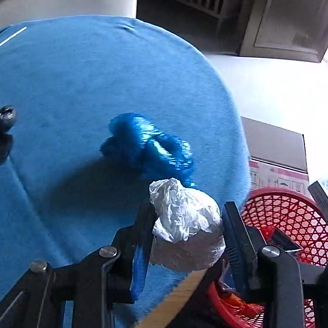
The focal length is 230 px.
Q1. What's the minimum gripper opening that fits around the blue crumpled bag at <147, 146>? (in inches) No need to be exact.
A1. Approximately 2 in

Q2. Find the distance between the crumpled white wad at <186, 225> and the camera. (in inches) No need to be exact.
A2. Approximately 4 in

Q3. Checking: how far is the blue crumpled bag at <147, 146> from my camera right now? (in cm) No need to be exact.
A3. Approximately 25 cm

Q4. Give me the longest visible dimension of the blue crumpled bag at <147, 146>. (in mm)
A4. Approximately 108 mm

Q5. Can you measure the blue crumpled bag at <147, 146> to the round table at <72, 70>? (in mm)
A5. Approximately 283 mm

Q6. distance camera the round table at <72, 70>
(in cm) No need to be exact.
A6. Approximately 40 cm

